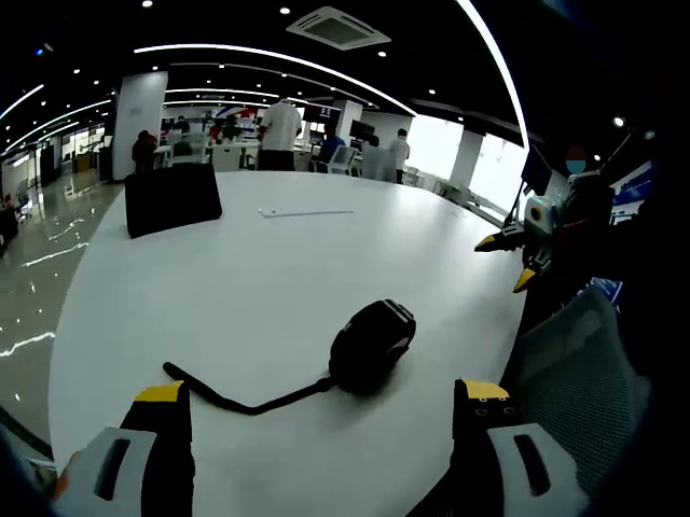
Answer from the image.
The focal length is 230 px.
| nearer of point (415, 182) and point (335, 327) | Point (335, 327). |
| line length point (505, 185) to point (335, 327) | 592.0 centimetres. |
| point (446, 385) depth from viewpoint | 23.6 centimetres. |
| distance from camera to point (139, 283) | 25.4 centimetres. |
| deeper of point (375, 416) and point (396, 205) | Point (396, 205). |
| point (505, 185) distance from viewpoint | 400.1 centimetres. |
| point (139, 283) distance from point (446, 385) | 45.0 centimetres. |
